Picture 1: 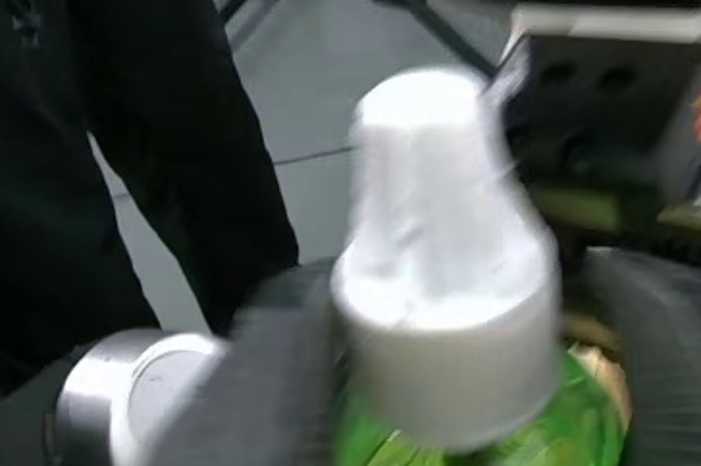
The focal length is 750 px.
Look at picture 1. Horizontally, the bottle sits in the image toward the right.
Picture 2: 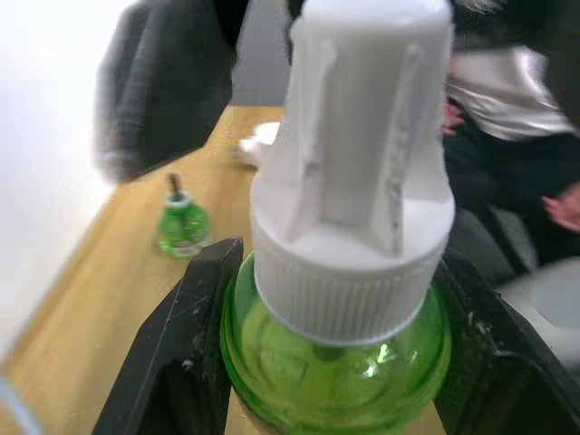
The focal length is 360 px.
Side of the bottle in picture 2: left.
